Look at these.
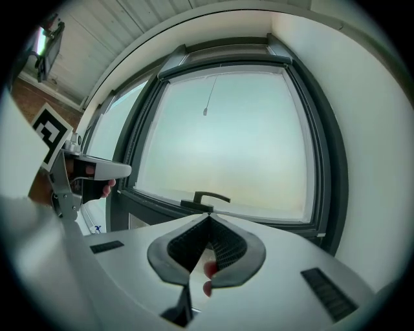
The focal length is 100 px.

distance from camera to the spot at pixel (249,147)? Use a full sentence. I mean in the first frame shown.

From where the picture was taken, the spot at pixel (249,147) is about 32.9 centimeters away.

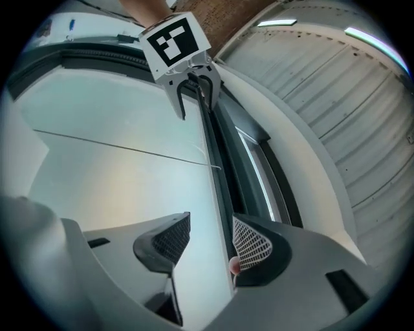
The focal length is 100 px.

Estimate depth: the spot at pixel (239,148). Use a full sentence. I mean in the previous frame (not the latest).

The spot at pixel (239,148) sits 33.8 centimeters from the camera.

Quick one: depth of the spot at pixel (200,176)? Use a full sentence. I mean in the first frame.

The spot at pixel (200,176) sits 35.3 centimeters from the camera.

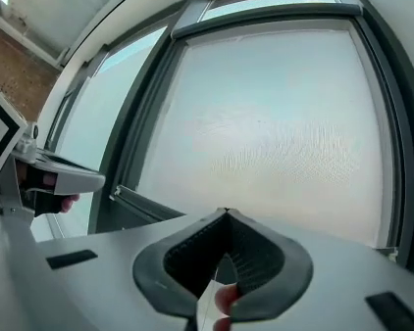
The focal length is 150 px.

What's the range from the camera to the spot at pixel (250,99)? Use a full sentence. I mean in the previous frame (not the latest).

The distance between the camera and the spot at pixel (250,99) comes out to 104.2 centimeters.

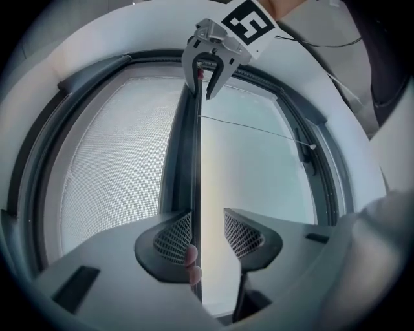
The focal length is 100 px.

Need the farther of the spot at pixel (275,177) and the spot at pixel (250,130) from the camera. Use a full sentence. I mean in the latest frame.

Out of the spot at pixel (275,177) and the spot at pixel (250,130), the one further from the camera is the spot at pixel (250,130).

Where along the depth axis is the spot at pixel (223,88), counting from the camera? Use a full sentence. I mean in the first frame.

The depth at the spot at pixel (223,88) is 43.1 centimeters.

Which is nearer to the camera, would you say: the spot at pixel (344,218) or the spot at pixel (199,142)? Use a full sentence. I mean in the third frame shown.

Comparing the spot at pixel (344,218) with the spot at pixel (199,142), the nearer to the camera is the spot at pixel (344,218).

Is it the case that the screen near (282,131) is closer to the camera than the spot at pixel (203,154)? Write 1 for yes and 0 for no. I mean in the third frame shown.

1

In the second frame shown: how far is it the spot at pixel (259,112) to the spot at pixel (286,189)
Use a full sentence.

In the real scene, the spot at pixel (259,112) and the spot at pixel (286,189) are separated by 82.6 centimeters, point to point.

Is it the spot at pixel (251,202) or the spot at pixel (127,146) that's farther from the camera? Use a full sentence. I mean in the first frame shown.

Comparing how far the spot at pixel (251,202) and the spot at pixel (127,146) are from the camera, the farther is the spot at pixel (127,146).

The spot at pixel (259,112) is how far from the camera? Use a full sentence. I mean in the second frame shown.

Looking through the camera, the spot at pixel (259,112) is about 92.5 centimeters away.

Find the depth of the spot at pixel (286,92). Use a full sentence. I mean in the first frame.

Seen from the camera, the spot at pixel (286,92) lies at a depth of 33.1 centimeters.

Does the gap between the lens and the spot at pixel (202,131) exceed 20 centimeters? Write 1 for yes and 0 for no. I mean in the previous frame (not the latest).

1

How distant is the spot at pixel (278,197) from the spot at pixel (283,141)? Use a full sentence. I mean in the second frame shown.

The vector from the spot at pixel (283,141) to the spot at pixel (278,197) has a length of 48.0 centimeters.

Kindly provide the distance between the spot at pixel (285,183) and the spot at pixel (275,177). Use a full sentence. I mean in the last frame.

The direct distance between the spot at pixel (285,183) and the spot at pixel (275,177) works out to 3.6 centimeters.

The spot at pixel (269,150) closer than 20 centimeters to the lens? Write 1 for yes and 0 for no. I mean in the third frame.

0

